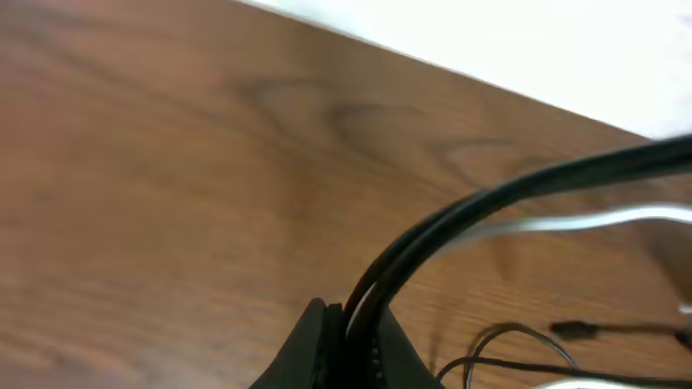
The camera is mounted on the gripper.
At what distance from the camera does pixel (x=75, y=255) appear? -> 26.8 centimeters
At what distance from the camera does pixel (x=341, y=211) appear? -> 32.8 centimeters
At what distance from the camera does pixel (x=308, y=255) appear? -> 31.0 centimeters
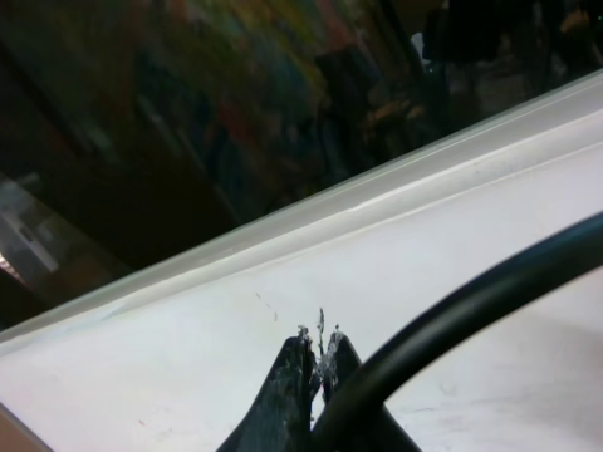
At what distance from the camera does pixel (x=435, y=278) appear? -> 32.7 centimeters
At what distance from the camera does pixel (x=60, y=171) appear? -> 107.2 centimeters
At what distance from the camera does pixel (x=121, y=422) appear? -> 65.7 centimeters
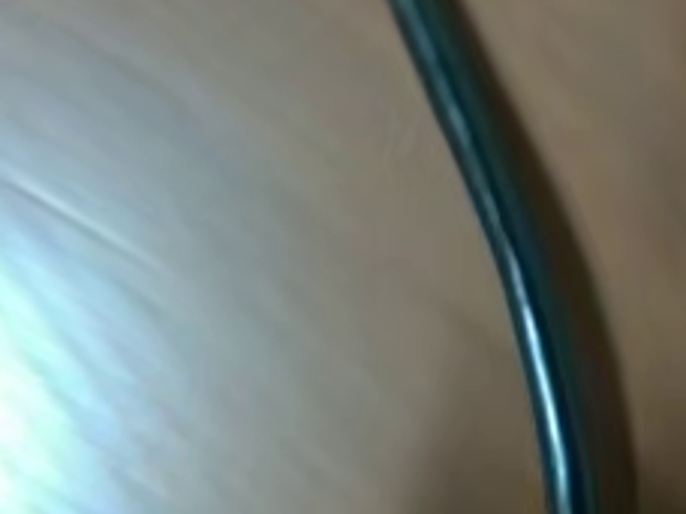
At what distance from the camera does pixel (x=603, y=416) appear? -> 9.2 centimeters
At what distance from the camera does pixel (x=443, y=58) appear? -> 8.8 centimeters
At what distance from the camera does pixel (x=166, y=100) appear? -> 9.3 centimeters
